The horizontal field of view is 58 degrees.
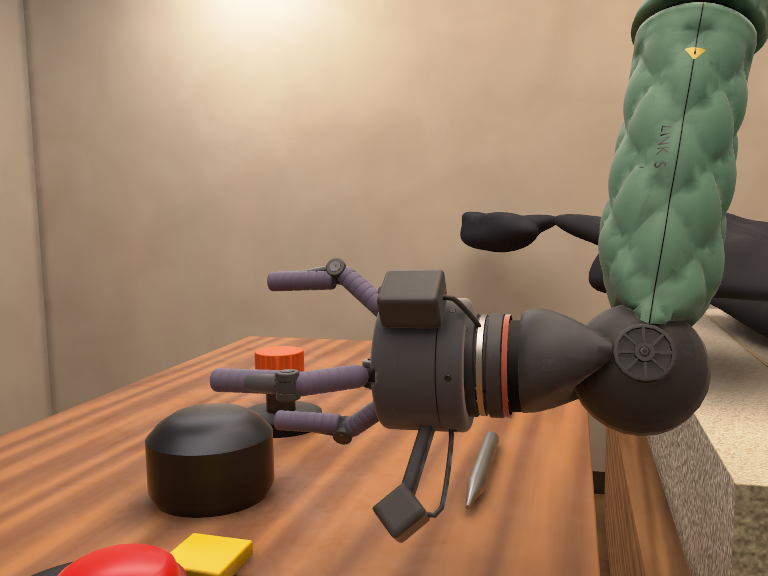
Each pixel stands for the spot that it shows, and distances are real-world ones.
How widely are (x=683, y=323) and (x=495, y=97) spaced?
2277mm

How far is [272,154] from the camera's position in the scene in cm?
278.8

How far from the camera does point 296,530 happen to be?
0.55 meters

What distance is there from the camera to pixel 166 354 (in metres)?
3.02

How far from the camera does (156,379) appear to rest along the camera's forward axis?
1.05 m

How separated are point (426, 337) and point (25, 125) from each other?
3.16m

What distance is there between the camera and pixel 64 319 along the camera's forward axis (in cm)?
313.7

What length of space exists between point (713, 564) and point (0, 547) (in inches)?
34.16

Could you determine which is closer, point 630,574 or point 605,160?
point 630,574

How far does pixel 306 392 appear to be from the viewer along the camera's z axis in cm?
39.1

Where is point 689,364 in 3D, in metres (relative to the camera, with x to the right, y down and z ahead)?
(0.164, 0.041, 0.373)

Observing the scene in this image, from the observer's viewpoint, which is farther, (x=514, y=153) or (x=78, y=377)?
(x=78, y=377)

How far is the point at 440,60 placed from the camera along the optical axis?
2.57 meters

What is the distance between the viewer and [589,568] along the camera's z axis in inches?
19.10

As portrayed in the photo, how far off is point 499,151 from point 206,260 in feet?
4.21

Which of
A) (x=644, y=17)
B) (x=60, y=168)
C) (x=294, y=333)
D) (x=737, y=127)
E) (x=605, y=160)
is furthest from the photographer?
(x=60, y=168)

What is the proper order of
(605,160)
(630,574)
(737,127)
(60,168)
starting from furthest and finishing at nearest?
(60,168) > (605,160) > (630,574) > (737,127)

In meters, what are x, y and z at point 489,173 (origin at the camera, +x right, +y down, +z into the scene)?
(0.390, -0.424, 2.574)

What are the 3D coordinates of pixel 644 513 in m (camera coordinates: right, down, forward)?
(0.503, 0.435, 1.343)

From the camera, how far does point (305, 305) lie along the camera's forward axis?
2825mm

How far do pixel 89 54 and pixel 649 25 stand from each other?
298.7 cm

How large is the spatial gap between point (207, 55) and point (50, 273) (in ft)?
4.00

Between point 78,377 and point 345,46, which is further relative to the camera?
point 78,377
